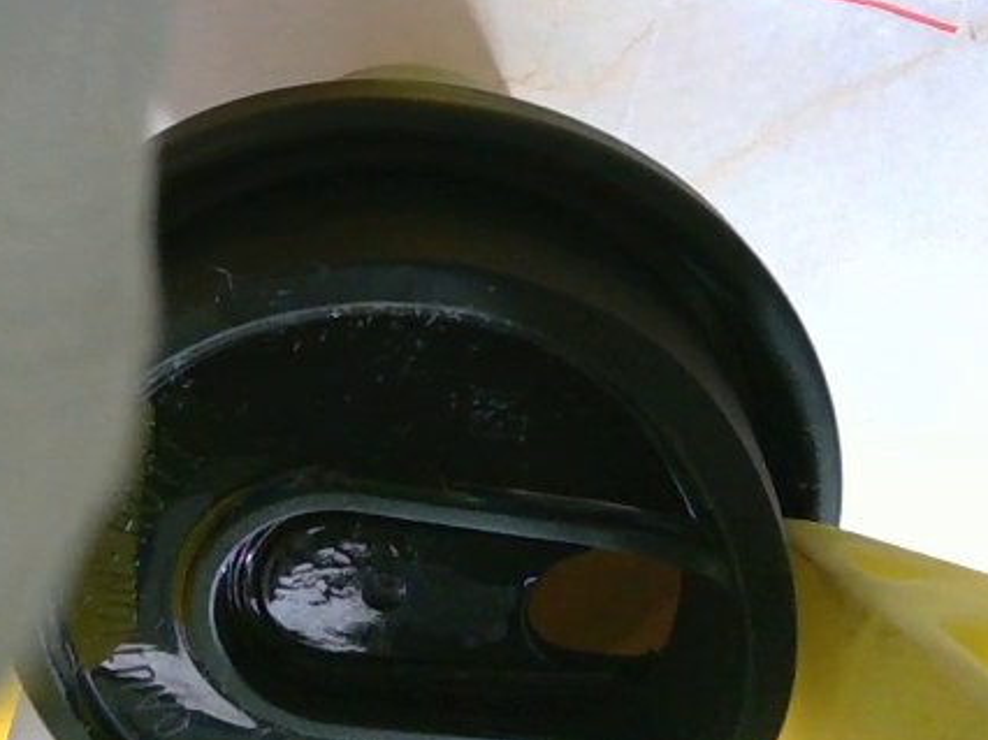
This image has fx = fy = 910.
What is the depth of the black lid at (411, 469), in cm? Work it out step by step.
True size ≈ 5.8 cm
Endpoints: (148, 405), (786, 561)
Size in the image = √((786 - 148)² + (561 - 405)²) = 657 px
Depth = focal length · true size / size in the image = 910 · 5.8 / 657 = 8.0 cm
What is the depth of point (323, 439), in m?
0.085
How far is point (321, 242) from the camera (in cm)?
7.7
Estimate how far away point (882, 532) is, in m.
0.216
